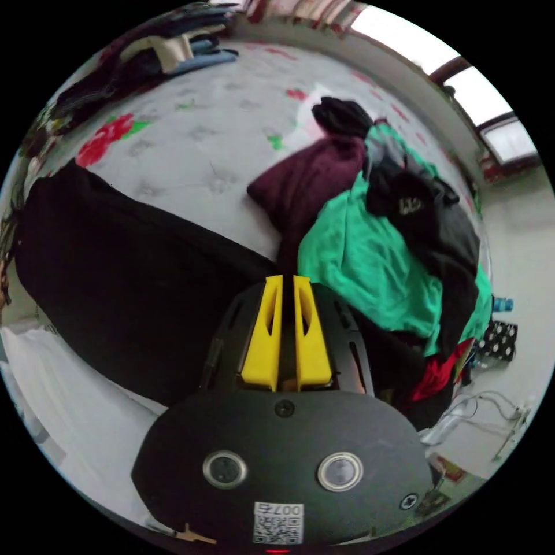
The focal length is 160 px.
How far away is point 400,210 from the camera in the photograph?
0.662 ft

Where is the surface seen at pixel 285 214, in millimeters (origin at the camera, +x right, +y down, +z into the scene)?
(9, -89, 203)

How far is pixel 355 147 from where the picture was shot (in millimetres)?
227

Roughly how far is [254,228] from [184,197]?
12.0cm

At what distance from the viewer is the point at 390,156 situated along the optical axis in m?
0.23

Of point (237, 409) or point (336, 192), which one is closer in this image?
point (237, 409)

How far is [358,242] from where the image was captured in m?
0.21

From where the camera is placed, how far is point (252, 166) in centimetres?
22.7

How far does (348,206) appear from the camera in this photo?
21.1 cm

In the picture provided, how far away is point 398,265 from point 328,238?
0.11 metres

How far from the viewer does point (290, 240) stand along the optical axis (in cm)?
20.5

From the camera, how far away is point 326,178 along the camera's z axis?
0.20m

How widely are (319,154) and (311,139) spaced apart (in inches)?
3.34

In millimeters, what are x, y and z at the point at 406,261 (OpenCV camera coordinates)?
(185, -32, 193)

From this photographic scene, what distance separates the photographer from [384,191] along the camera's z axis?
0.21 m

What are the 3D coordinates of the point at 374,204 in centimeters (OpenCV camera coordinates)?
(14.9, -12.2, 21.0)

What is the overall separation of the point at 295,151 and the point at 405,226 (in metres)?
0.23

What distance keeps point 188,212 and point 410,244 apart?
32.9cm

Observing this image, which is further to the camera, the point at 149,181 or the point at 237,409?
the point at 149,181

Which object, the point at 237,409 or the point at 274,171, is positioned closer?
the point at 237,409

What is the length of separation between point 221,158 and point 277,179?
11.0 centimetres
